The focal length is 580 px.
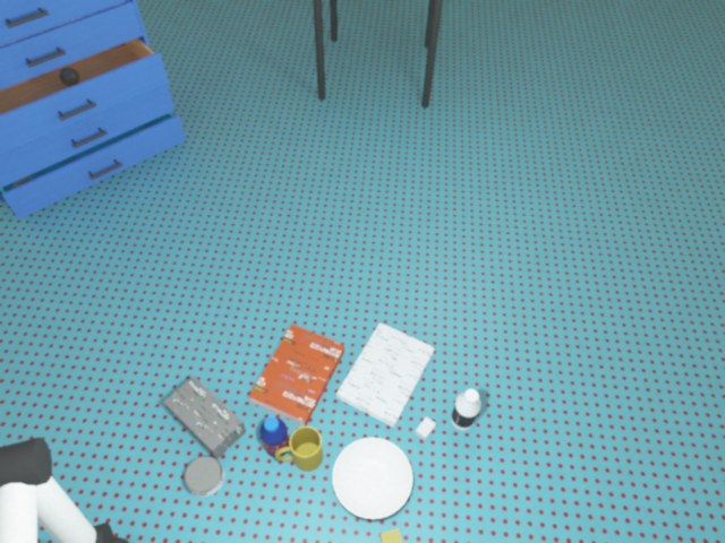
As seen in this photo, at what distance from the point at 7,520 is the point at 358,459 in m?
0.714

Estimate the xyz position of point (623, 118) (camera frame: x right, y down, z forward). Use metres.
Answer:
(0.945, -0.556, 2.098)

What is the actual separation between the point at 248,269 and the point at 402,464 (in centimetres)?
70.5

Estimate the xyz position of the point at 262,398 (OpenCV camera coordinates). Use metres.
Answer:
(-0.242, 0.308, 1.399)

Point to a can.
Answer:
(204, 475)

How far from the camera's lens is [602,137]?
203.3 cm

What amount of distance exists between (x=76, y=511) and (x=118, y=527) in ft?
0.967

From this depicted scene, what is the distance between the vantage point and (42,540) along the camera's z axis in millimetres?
1236

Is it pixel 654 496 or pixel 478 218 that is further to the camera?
pixel 478 218

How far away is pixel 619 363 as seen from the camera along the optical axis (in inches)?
59.37

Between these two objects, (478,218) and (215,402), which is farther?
(478,218)

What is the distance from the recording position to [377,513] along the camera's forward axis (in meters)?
1.257

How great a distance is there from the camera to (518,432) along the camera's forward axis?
1.394m

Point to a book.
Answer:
(385, 373)

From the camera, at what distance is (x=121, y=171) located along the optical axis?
1.895 m

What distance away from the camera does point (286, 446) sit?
4.342 ft

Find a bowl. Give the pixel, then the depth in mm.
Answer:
(372,477), 1320 mm

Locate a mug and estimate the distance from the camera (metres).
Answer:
(304,447), 1.360 metres

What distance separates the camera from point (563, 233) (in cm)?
176.8

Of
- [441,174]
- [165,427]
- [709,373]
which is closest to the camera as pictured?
[165,427]

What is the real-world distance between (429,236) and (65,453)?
3.657ft
